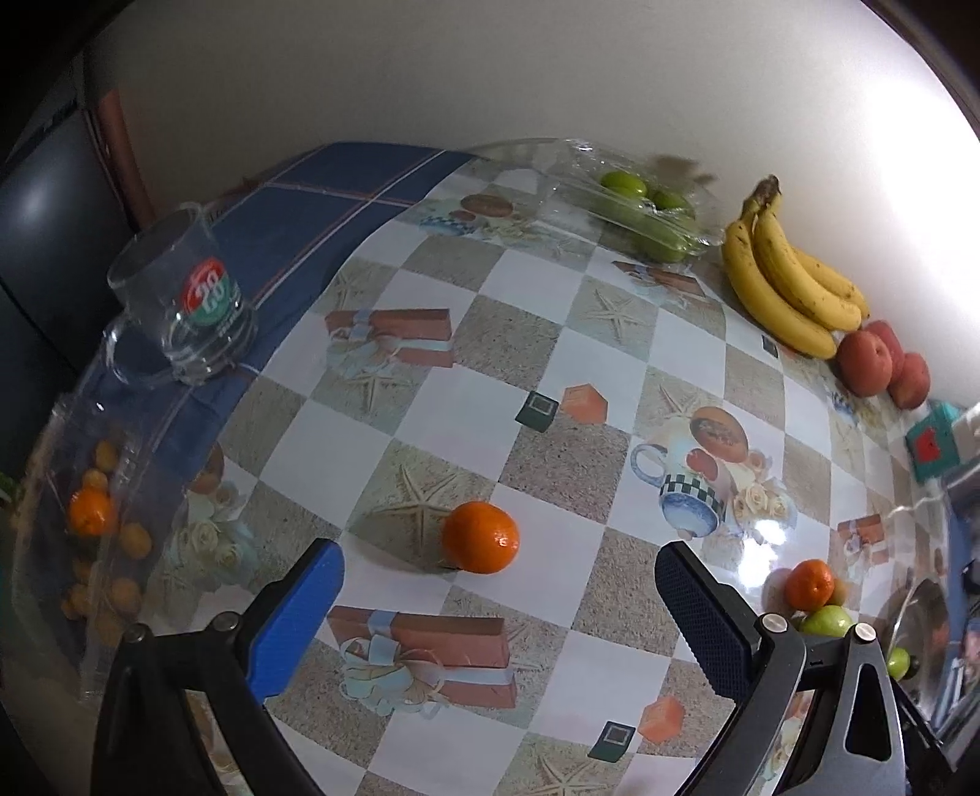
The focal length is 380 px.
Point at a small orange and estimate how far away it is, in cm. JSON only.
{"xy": [481, 540], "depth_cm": 16.5}
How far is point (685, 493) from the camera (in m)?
0.21
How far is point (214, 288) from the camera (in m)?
0.18
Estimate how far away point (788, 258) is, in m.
0.24
